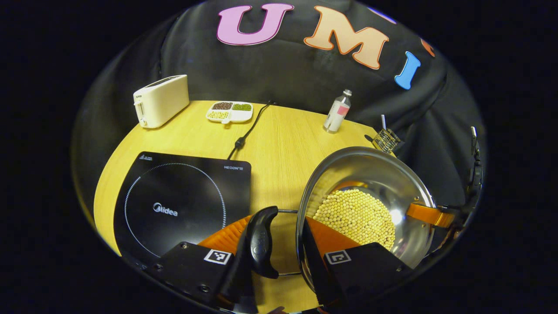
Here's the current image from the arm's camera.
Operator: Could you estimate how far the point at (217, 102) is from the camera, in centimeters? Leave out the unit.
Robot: 47.5
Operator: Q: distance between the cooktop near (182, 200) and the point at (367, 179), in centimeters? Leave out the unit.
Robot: 29.8
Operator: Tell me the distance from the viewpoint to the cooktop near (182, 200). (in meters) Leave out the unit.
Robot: 0.164
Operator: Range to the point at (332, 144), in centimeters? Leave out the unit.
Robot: 44.1
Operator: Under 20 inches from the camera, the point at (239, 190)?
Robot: Yes.
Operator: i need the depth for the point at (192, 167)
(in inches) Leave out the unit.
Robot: 8.3
